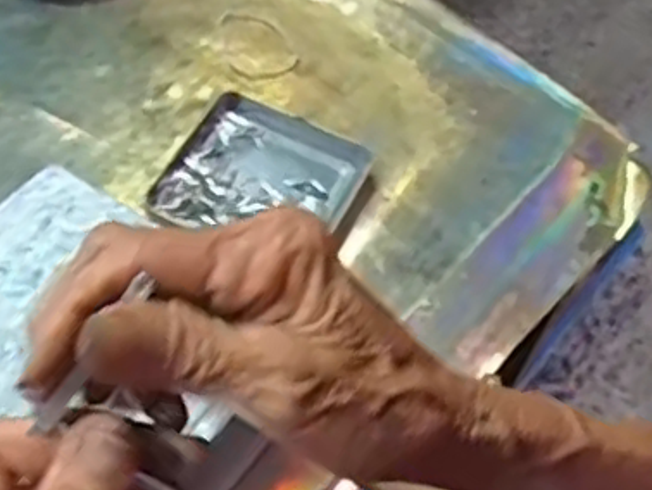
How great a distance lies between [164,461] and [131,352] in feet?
0.134

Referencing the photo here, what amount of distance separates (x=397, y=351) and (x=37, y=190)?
22.7 cm

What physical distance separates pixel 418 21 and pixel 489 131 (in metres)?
0.088

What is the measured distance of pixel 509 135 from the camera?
591 mm

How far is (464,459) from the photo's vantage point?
0.892 feet

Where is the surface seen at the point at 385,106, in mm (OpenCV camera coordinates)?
(35, -82, 587)

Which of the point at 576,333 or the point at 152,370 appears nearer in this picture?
the point at 152,370

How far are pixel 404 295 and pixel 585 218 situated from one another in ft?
0.422

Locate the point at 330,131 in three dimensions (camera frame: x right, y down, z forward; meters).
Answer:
(0.002, -0.064, 0.562)

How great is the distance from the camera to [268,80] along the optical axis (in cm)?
58.8

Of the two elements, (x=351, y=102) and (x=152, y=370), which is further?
(x=351, y=102)

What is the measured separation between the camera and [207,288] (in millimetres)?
248

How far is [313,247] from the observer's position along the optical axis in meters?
0.252

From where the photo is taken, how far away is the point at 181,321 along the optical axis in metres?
0.242

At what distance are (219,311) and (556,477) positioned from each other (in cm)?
11.0

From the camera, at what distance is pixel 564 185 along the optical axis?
57.0 centimetres

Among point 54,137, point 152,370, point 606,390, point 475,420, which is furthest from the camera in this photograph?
point 606,390

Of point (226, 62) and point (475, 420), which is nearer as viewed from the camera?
point (475, 420)

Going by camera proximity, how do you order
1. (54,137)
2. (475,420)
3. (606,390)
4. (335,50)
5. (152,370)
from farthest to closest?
(606,390), (335,50), (54,137), (475,420), (152,370)

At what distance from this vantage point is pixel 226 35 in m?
0.612

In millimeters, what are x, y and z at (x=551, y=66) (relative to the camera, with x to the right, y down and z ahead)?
(319, -255, 1443)

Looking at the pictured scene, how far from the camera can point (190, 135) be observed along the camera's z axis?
557 mm

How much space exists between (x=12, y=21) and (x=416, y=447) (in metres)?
0.453
